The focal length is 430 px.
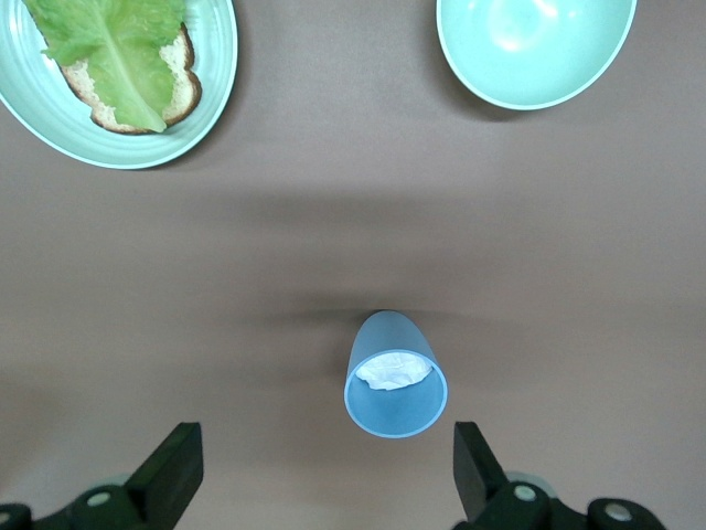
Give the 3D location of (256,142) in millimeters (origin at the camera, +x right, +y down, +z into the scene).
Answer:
(-86, -109, 367)

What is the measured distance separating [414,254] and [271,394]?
206 mm

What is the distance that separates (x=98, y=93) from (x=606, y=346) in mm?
504

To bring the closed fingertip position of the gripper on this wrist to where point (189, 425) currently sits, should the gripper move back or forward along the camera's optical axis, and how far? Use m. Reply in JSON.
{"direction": "back", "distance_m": 0.020}

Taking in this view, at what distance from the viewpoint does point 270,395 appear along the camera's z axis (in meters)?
0.442

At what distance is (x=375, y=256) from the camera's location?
39.8cm

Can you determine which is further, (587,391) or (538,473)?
(538,473)

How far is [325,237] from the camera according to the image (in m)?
0.392

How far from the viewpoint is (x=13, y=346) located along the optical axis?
16.68 inches

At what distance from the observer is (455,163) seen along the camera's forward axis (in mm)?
373

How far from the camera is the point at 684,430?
1.497ft

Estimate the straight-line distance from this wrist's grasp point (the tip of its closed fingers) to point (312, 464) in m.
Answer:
0.341

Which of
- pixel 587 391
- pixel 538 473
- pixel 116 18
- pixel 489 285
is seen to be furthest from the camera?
pixel 538 473

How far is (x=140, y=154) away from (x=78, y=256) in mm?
123

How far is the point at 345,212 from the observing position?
1.264 feet

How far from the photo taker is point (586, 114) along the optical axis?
361 mm

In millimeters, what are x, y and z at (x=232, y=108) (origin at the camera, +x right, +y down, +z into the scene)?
(-105, -136, 359)

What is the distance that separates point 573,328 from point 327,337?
243mm

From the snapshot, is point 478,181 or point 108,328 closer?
point 478,181

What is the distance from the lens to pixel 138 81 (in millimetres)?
311

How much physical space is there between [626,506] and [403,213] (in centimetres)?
30.9

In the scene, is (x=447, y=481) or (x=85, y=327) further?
(x=447, y=481)

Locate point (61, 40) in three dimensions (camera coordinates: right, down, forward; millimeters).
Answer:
(-224, -174, 321)

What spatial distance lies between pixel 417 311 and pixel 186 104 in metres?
0.272

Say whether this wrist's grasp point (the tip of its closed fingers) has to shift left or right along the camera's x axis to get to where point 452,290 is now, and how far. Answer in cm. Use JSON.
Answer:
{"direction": "right", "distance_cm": 10.2}

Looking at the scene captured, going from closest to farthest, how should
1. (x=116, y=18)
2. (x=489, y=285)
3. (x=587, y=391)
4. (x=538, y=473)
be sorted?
(x=116, y=18) → (x=489, y=285) → (x=587, y=391) → (x=538, y=473)

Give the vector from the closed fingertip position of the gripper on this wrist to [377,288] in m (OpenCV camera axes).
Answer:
(0.031, -0.044, 0.243)
